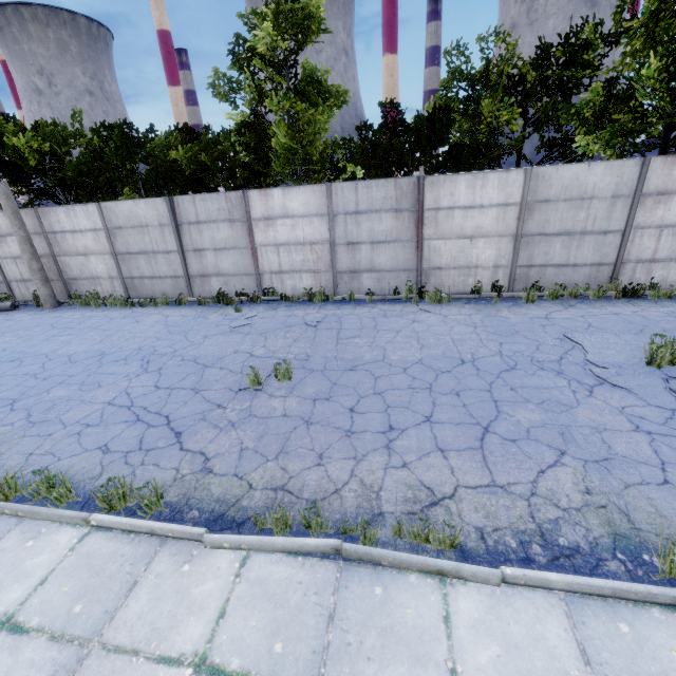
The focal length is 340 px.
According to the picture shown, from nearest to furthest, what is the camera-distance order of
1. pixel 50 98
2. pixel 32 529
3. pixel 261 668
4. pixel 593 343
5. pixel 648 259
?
1. pixel 261 668
2. pixel 32 529
3. pixel 593 343
4. pixel 648 259
5. pixel 50 98

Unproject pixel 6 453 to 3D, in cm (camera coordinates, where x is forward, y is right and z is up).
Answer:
(538, -527, -184)

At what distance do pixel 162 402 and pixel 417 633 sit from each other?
18.2 feet

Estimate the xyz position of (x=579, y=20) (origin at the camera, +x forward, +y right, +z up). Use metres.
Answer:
(56.38, 40.26, 52.94)

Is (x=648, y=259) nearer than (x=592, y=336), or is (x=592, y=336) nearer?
(x=592, y=336)

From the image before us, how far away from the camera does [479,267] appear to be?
35.8 feet

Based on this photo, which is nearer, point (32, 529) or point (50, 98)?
point (32, 529)

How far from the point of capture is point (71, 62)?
250 ft

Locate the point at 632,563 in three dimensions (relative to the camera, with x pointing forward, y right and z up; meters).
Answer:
(3.22, 2.80, -2.15)

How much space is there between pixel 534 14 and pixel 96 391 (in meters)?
86.8

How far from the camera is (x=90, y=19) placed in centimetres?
7675

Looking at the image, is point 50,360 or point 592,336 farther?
point 50,360

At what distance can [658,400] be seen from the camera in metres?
5.45

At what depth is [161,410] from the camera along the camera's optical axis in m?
6.21

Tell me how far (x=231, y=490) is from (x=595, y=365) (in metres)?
6.90

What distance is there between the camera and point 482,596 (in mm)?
3053

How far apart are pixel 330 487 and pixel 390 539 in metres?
0.99

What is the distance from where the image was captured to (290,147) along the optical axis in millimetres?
11719

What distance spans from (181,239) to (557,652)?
1388 cm

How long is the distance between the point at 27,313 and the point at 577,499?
698 inches

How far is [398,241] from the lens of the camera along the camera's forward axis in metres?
11.1

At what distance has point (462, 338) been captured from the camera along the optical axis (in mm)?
8180

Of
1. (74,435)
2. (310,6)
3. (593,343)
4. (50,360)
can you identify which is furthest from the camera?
(310,6)
